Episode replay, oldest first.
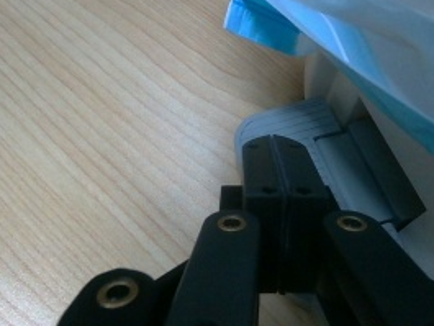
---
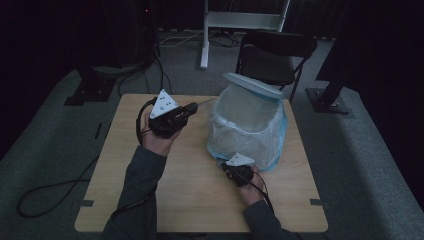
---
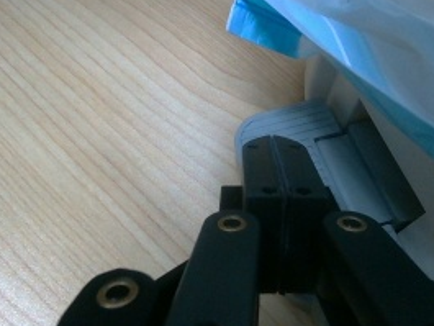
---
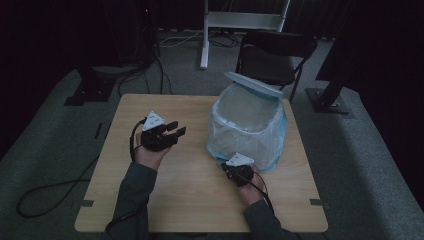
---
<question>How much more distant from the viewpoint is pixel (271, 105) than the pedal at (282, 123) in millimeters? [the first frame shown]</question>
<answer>approx. 40 millimetres</answer>
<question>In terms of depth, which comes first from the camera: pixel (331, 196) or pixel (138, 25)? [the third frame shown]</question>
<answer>pixel (331, 196)</answer>
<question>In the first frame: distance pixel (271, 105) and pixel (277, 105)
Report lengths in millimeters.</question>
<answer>approx. 3 millimetres</answer>
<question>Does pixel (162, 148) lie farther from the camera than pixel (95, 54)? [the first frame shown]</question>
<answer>no</answer>
